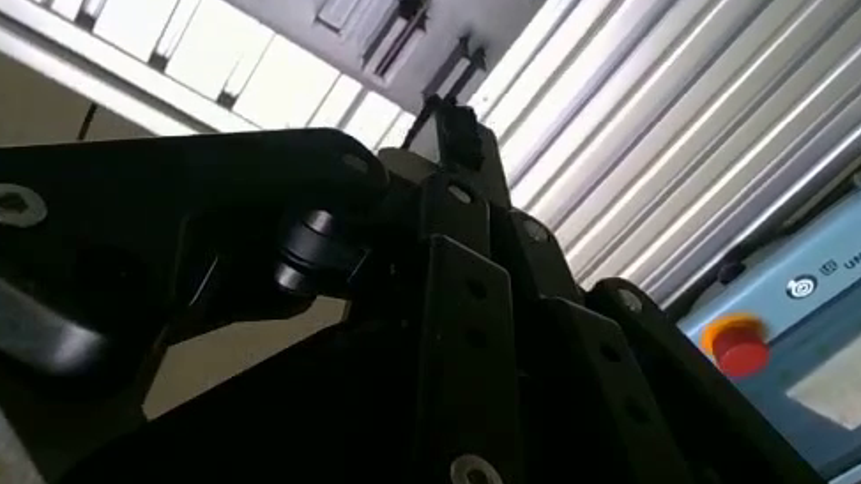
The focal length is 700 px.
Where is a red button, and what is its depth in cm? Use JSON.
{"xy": [738, 345], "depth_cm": 39.1}
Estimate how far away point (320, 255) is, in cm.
10.6
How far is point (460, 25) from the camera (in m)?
0.346
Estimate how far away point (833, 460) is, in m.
0.489
